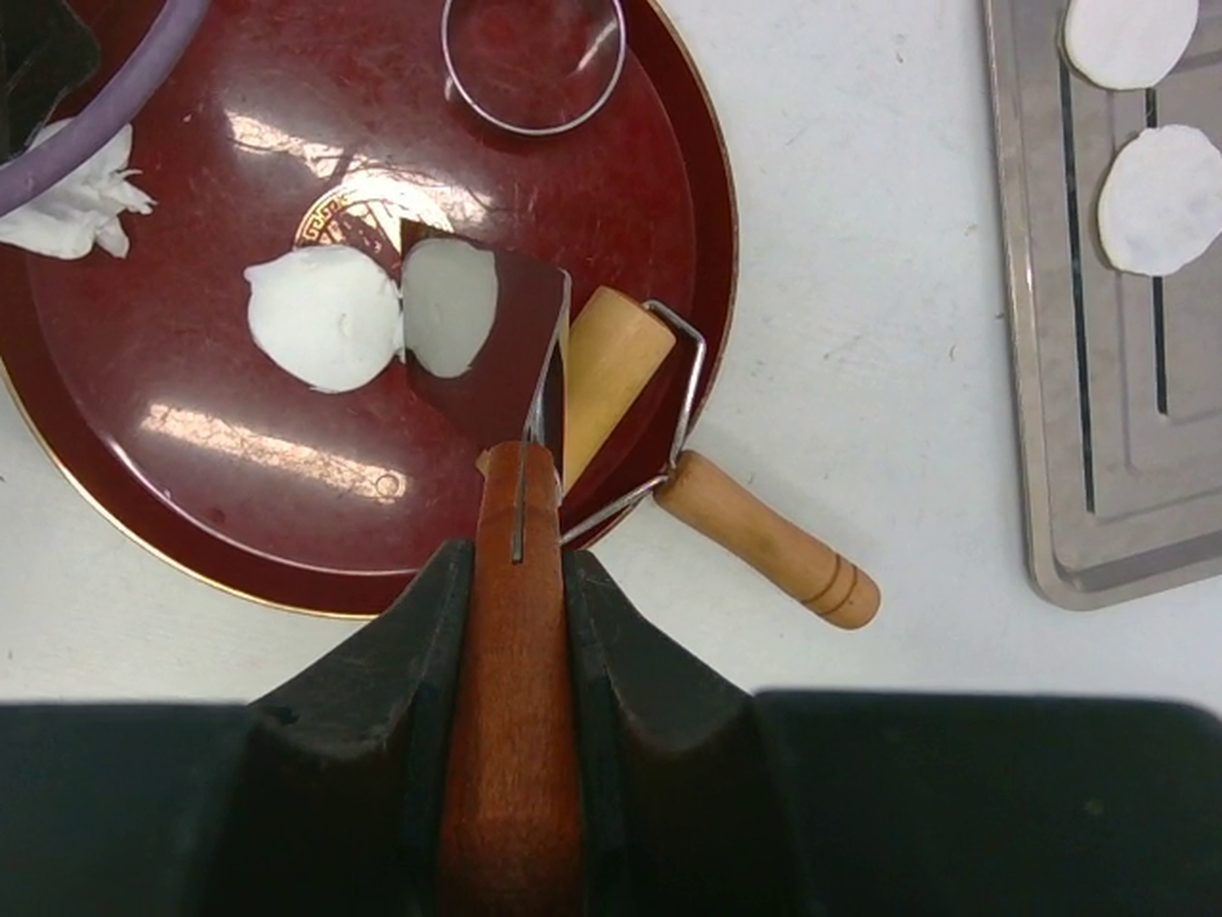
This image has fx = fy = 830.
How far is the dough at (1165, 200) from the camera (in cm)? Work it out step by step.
True size ≈ 7.0 cm
Opposite edges: (1165, 127), (1165, 276)
Size in the image = 276 - 127 = 149 px
Depth = focal length * true size / size in the image = 830 * 7.0 / 149 = 39.0 cm
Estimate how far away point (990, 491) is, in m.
0.424
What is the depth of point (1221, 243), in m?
0.409
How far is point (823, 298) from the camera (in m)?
0.389
